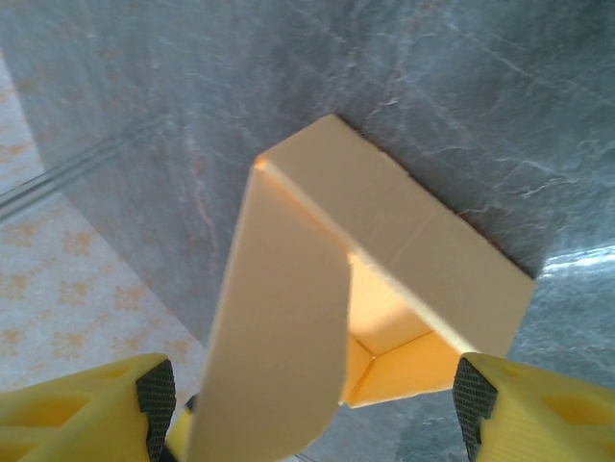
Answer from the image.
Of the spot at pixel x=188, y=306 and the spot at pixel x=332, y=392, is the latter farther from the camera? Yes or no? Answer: No.
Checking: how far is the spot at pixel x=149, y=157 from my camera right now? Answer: 303 mm.
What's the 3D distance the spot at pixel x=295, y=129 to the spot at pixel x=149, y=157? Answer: 181 mm.
